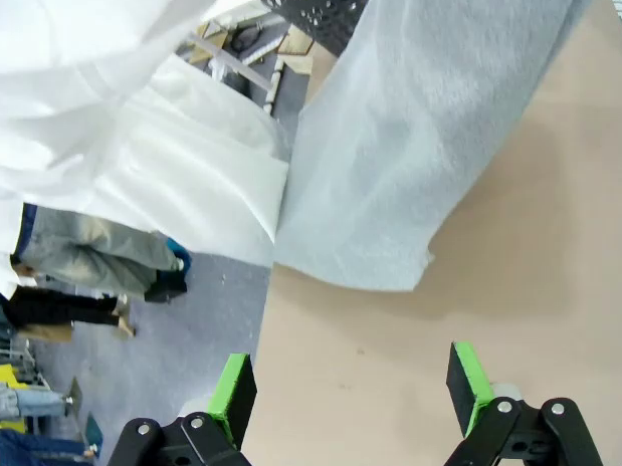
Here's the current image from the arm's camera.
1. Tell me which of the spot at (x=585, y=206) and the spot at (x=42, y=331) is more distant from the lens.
the spot at (x=42, y=331)
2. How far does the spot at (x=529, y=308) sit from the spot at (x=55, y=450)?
3.344 meters
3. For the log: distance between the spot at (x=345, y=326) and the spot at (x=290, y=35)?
1.700 meters
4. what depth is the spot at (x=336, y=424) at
0.487 meters
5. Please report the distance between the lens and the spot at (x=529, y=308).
0.385 meters
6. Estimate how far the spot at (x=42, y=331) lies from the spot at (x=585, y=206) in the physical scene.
2.624 meters
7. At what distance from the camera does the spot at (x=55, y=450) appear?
2.045 meters
